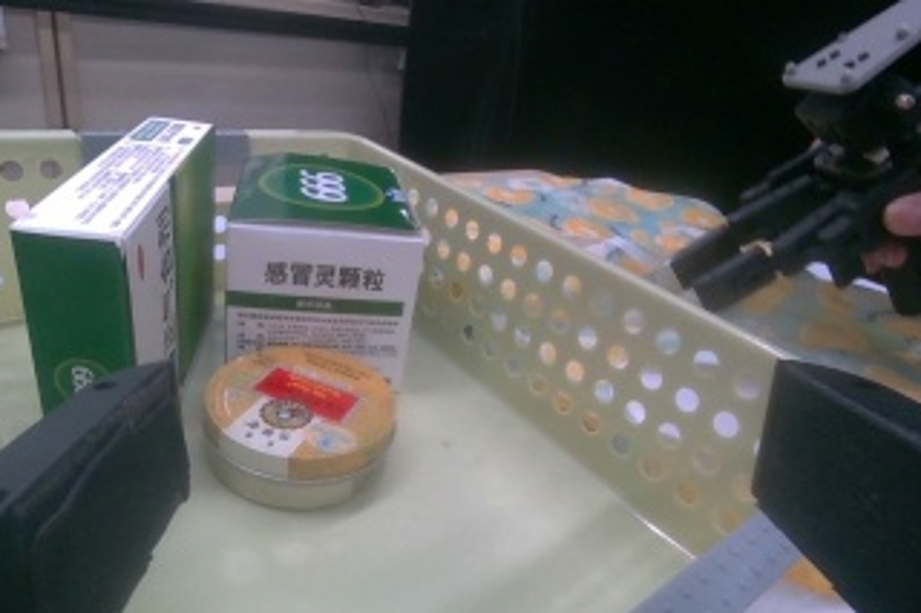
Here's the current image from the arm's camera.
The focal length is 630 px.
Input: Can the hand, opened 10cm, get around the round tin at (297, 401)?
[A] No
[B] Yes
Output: [B] Yes
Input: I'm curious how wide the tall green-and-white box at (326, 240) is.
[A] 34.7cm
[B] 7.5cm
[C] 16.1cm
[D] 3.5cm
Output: [B] 7.5cm
